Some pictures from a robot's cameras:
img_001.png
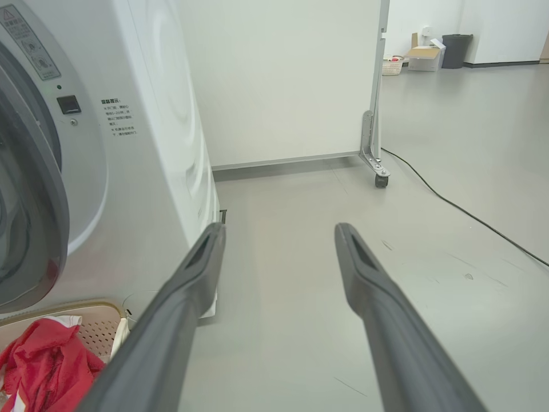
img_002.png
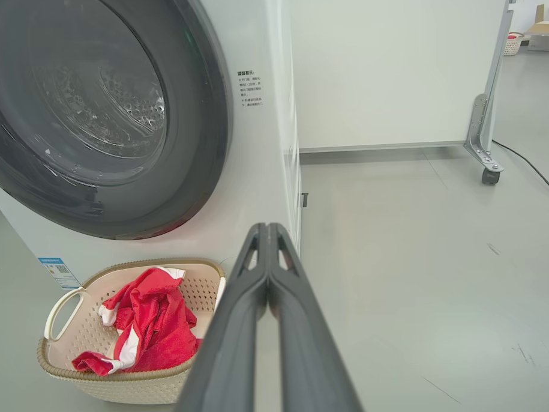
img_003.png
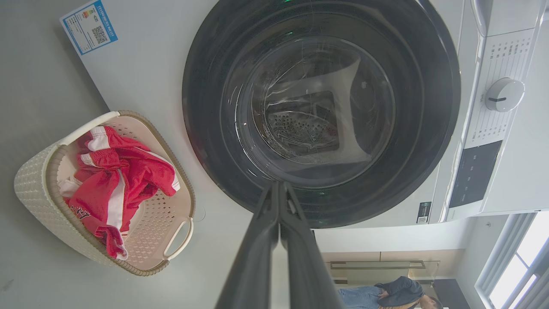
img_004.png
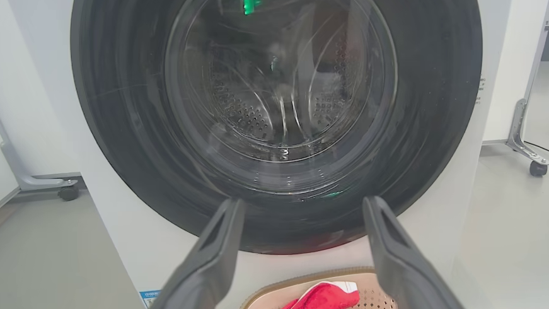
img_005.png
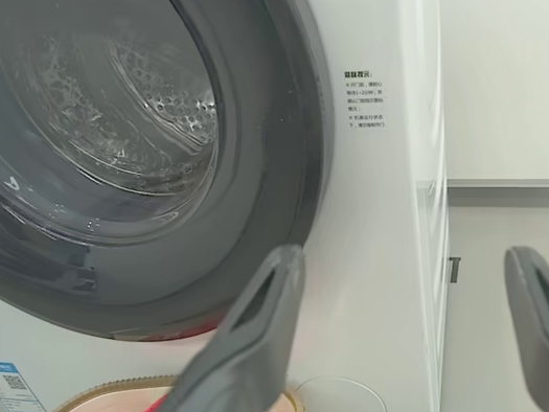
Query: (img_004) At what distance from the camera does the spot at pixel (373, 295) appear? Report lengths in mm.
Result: 450 millimetres
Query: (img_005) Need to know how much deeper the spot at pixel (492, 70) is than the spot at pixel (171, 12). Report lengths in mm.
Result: 522 millimetres
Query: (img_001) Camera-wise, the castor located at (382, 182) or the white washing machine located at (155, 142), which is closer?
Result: The white washing machine
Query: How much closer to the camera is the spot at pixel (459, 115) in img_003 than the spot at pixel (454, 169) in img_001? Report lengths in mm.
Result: 738 millimetres
